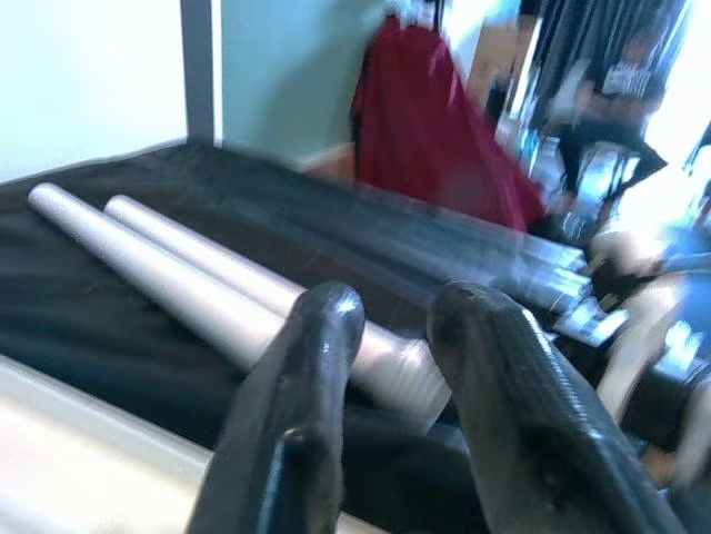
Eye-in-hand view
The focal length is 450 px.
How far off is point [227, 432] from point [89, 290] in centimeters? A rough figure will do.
30
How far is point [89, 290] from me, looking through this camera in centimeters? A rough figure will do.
31
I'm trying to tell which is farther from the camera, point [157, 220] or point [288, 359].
point [157, 220]
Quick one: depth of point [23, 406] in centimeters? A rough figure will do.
22
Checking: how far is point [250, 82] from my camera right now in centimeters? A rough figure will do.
84
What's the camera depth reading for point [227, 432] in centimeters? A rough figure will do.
6
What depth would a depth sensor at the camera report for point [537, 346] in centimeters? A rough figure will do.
7
